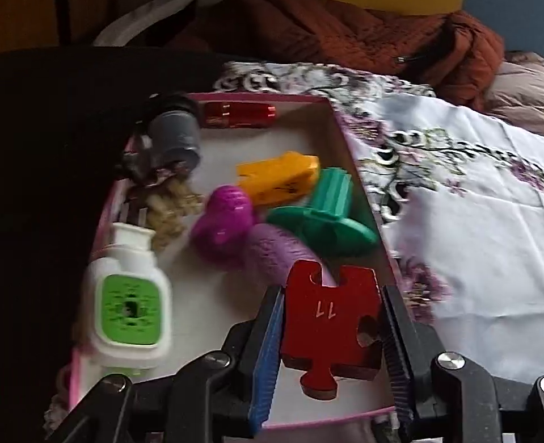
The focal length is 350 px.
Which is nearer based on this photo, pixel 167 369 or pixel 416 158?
pixel 167 369

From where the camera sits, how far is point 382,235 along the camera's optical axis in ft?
0.733

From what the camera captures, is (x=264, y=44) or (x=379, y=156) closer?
(x=379, y=156)

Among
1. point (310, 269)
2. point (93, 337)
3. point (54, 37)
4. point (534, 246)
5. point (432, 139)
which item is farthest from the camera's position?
point (54, 37)

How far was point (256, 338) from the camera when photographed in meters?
0.091

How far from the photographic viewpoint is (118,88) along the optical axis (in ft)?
1.287

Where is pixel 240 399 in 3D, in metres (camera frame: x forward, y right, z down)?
(0.074, -0.009, 0.041)

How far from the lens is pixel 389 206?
294 mm

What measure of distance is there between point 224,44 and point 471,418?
0.786m

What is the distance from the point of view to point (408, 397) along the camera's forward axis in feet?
0.226

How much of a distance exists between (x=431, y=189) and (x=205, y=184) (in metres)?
0.204

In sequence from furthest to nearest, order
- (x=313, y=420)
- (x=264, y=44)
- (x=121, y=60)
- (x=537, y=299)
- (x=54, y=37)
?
(x=54, y=37) > (x=264, y=44) > (x=121, y=60) > (x=537, y=299) > (x=313, y=420)

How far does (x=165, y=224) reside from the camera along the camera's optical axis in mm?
218

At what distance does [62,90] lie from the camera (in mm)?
387

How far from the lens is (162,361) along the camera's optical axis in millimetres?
187

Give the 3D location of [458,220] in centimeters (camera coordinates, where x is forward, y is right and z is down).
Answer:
(28.1, 16.6, 0.1)

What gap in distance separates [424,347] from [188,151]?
223 mm

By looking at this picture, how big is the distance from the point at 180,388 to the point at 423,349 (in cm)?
6.1

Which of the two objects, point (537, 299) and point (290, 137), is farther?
point (290, 137)

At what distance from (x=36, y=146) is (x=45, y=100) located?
10.8 cm

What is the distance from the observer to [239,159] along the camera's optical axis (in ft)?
1.007

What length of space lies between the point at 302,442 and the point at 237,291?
10.3 centimetres

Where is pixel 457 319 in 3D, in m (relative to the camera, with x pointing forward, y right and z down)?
(0.214, 0.128, 0.071)
